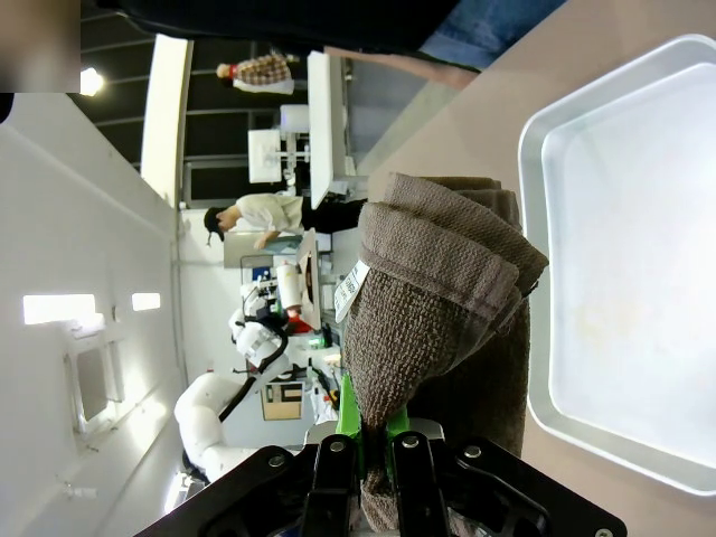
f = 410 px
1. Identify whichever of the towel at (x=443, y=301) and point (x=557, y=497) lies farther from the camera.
The towel at (x=443, y=301).
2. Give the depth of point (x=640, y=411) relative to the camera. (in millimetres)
Approx. 304 millimetres.
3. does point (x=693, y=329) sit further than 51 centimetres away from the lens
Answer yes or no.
No.
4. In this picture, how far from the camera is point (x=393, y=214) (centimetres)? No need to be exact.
Approx. 12 centimetres.
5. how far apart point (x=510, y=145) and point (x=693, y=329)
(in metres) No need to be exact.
Approx. 0.34 metres.
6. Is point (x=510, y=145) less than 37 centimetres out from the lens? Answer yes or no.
No.
